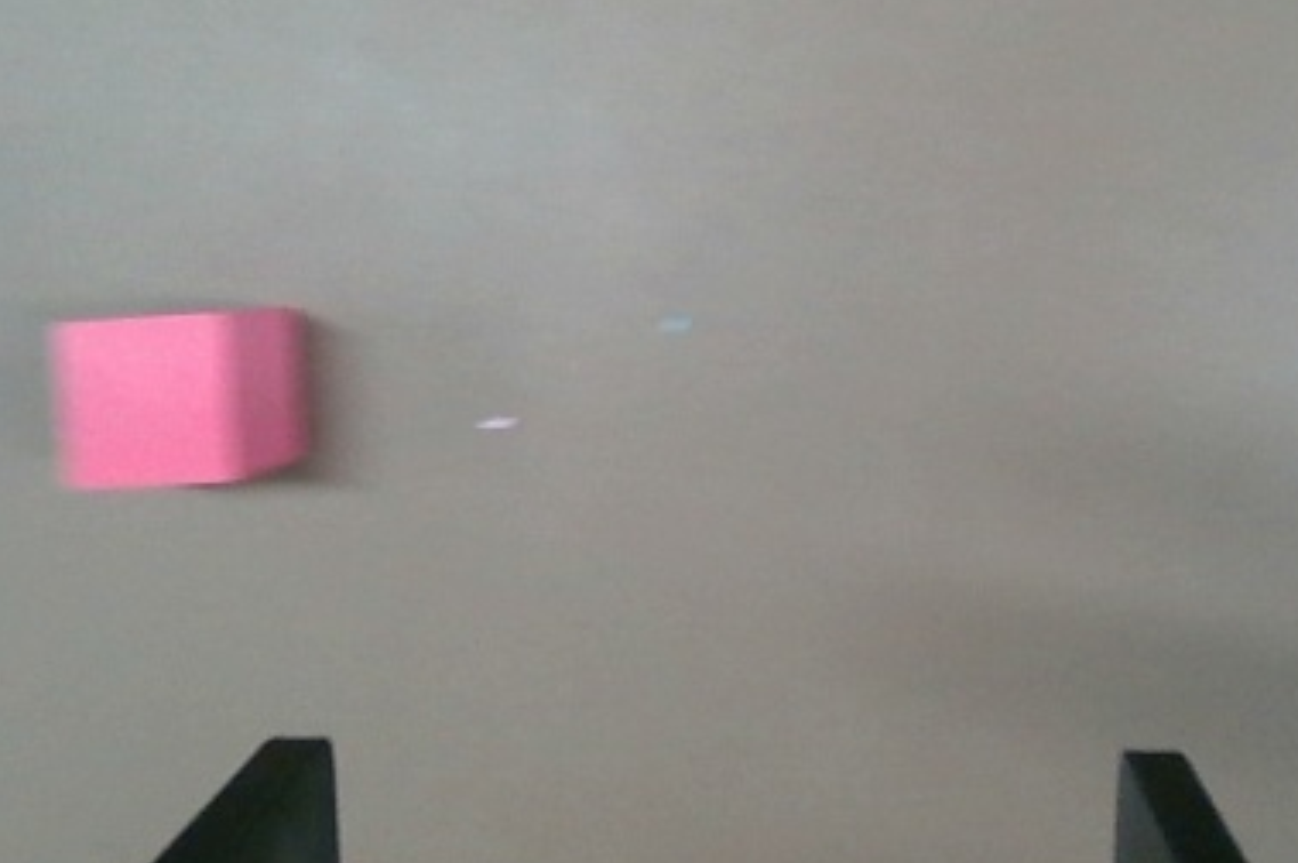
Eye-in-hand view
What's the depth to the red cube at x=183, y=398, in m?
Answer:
Estimated at 0.458 meters.
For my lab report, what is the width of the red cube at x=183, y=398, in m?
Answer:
0.061 meters, roughly.
